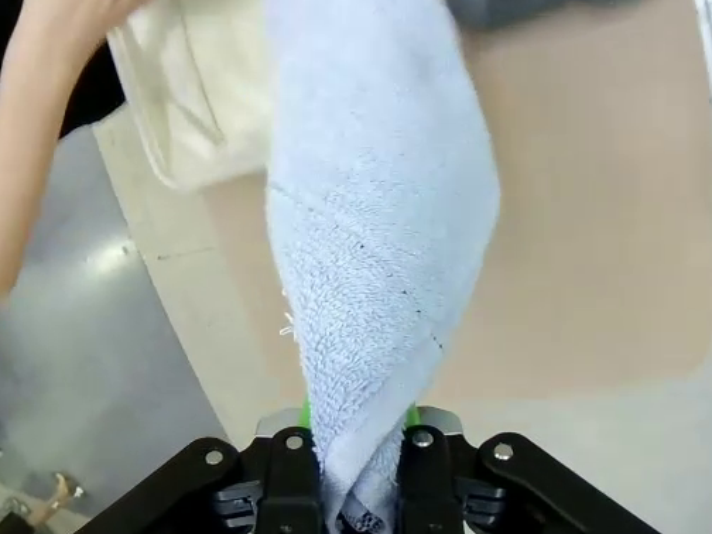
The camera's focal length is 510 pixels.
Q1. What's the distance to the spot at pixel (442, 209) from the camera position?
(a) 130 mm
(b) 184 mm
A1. a

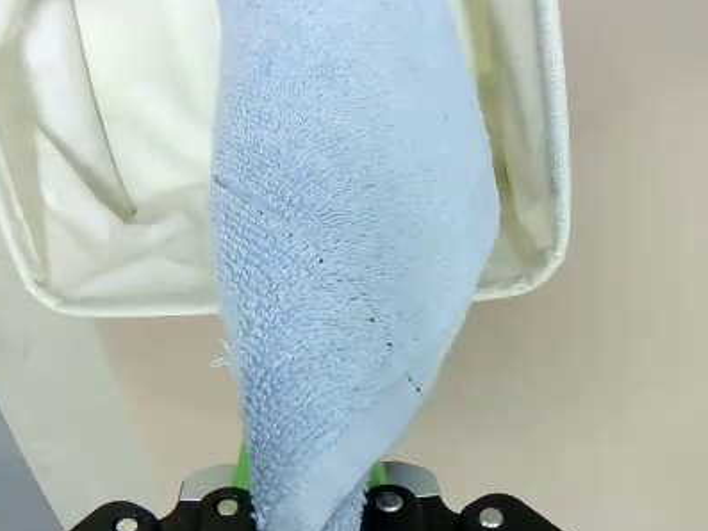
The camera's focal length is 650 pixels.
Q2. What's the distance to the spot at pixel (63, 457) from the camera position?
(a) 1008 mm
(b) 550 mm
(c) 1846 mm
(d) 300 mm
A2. c

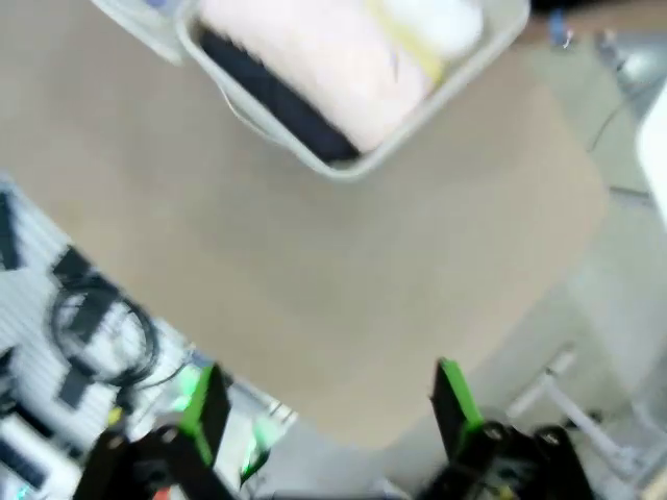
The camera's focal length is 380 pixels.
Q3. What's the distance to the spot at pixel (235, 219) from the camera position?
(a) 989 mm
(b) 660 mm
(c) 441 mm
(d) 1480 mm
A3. c

